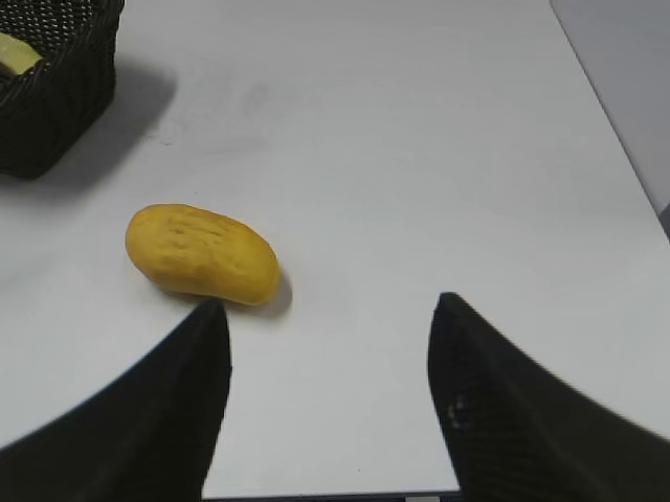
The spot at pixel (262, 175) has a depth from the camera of four hundred forty-seven millimetres.
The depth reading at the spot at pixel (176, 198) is four hundred thirty-two millimetres.
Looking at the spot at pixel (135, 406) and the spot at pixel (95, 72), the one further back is the spot at pixel (95, 72).
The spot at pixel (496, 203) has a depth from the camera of four hundred twenty-nine millimetres.
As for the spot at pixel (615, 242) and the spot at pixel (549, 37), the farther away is the spot at pixel (549, 37).
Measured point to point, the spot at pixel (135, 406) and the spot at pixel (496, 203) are three hundred ninety-two millimetres apart.
